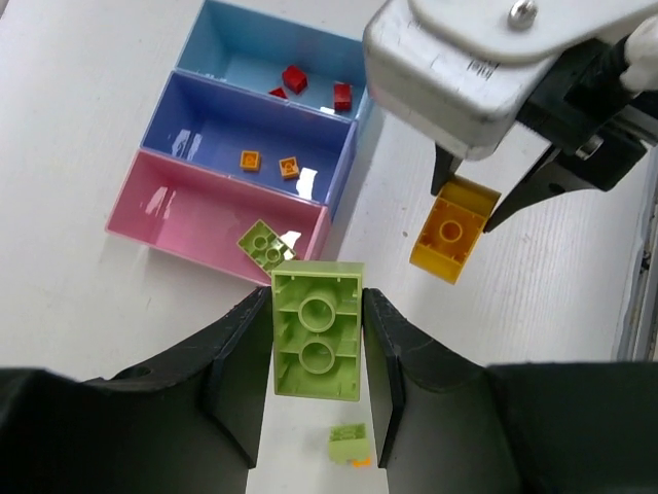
When the yellow-orange plastic brick at pixel column 463, row 208 and the lime-green two-stud plastic brick at pixel column 348, row 439 are slid together sideways, which edge of the lime-green two-stud plastic brick at pixel column 348, row 439 makes contact, left or right?
A. left B. right
Answer: B
Picture a shutter sliding up over the image from the bottom. Which gets covered first: the green brick at pixel column 316, row 293 or the yellow-orange plastic brick at pixel column 463, row 208?
A. the yellow-orange plastic brick B. the green brick
Answer: B
Looking from the camera, where would a wedge on the yellow-orange plastic brick at pixel column 463, row 208 stop it from drifting sideways into the lime-green two-stud plastic brick at pixel column 348, row 439, right or left?
A. left B. right
Answer: A
If rows were numbered upward starting from the bottom edge, which of the lime-green two-stud plastic brick at pixel column 348, row 439 or the green brick at pixel column 316, row 293 would be in a lower-numbered row?
A. the green brick B. the lime-green two-stud plastic brick
Answer: B
